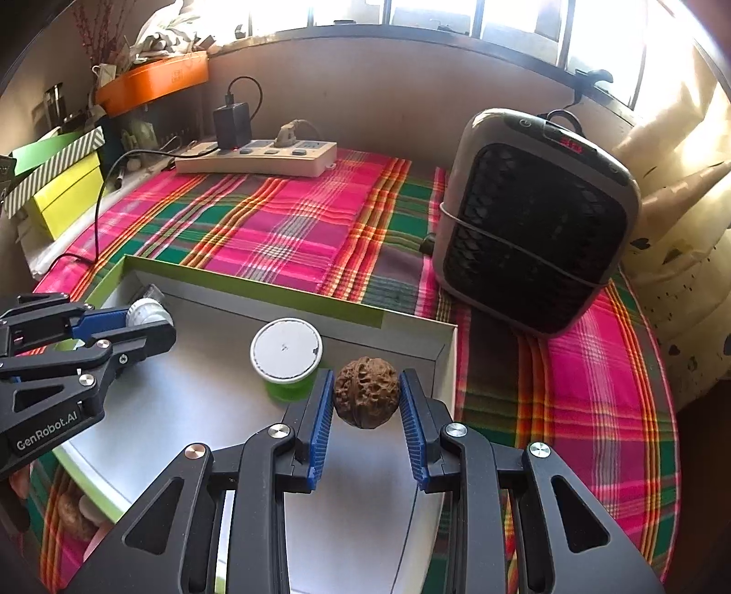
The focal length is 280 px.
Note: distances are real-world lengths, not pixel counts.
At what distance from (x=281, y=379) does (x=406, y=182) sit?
0.288 m

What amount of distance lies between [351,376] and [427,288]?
0.114 metres

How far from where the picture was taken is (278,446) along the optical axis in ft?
0.228

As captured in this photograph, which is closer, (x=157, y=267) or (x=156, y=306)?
(x=156, y=306)

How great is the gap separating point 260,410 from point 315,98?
48.7 centimetres

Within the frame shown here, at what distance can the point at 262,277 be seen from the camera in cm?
19.7

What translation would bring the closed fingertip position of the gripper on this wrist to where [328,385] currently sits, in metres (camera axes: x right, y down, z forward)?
(-0.014, -0.006, -0.026)

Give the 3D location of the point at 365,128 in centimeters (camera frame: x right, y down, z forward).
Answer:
(0.3, -29.8, 40.3)

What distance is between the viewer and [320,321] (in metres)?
0.154

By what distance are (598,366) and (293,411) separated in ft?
0.740

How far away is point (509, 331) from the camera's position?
0.180m

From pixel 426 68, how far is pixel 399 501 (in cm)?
49.3

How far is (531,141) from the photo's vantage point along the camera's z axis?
0.102 m

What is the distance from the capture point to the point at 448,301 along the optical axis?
192mm

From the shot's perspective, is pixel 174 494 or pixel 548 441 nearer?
pixel 174 494

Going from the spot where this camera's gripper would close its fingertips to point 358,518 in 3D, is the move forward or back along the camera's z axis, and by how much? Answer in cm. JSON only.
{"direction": "back", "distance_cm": 2.6}

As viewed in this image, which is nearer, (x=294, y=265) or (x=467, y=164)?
(x=467, y=164)

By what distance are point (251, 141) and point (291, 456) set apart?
0.426m

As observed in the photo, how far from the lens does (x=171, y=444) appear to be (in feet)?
0.372

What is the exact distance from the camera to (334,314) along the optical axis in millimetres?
147

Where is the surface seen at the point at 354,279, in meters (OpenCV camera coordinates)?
(-0.006, -0.019, 0.201)

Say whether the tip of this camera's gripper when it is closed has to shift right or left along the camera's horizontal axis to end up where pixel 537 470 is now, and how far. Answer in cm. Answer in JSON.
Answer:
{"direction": "right", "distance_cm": 4.4}

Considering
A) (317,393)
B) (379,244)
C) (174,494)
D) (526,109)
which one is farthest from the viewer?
(526,109)

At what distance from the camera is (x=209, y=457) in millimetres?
61

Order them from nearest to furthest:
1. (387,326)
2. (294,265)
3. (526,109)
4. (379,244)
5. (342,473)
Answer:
1. (342,473)
2. (387,326)
3. (294,265)
4. (379,244)
5. (526,109)

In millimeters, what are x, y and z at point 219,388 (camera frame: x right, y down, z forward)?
(-81, 46, 139)

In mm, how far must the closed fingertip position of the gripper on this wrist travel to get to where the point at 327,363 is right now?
33
